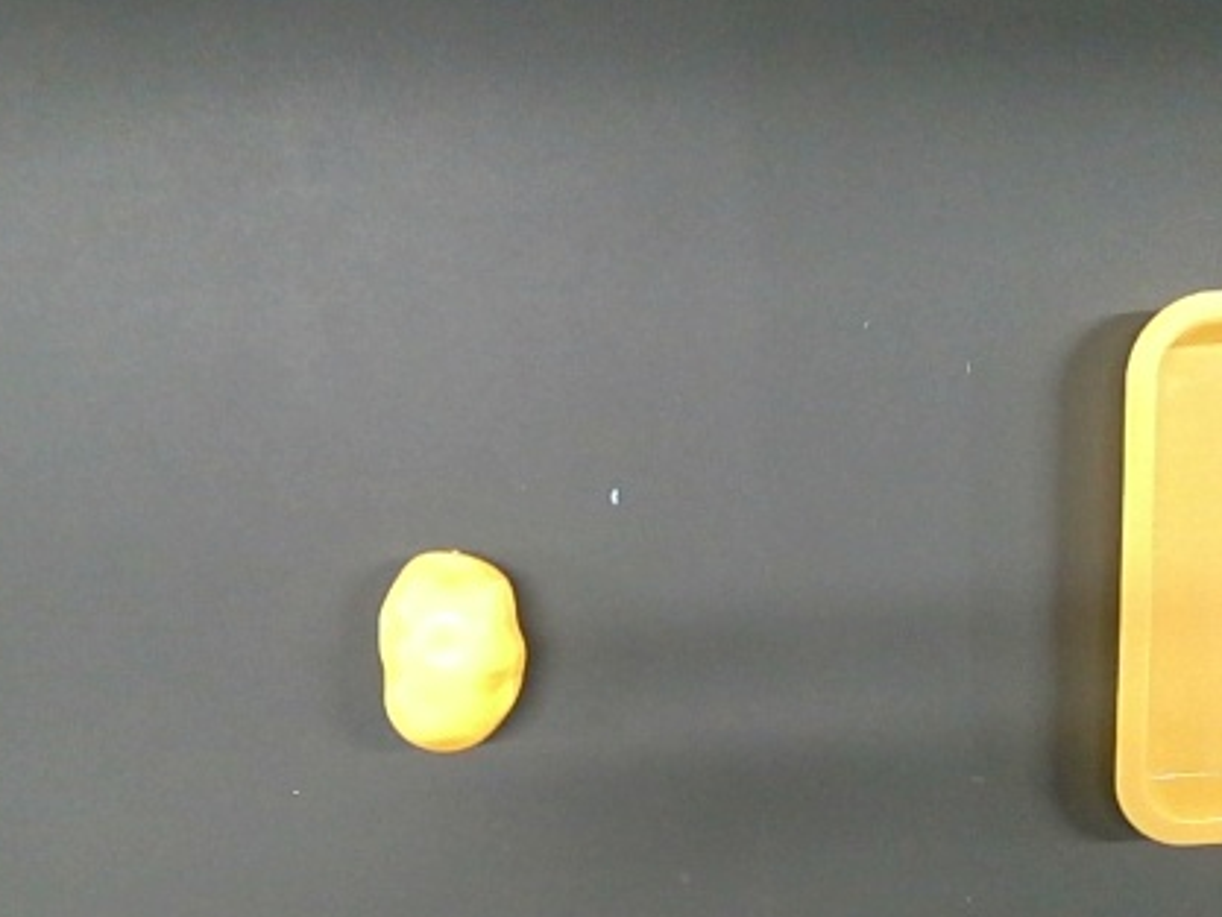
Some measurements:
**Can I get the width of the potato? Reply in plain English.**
The breadth of the potato is about 2.7 in.

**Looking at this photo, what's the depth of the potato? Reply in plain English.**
Relative to the camera, the potato sits at a depth of 20.3 in.

